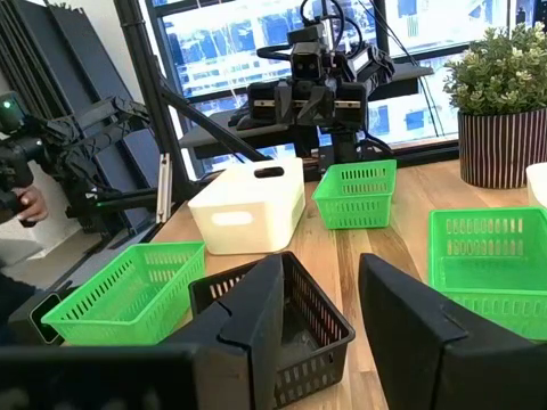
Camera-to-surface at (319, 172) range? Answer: 74.4 cm.
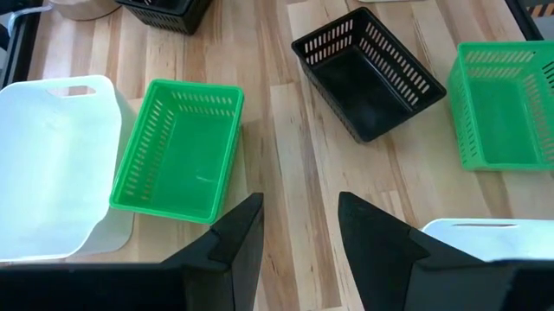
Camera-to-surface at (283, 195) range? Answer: 34.4 cm.
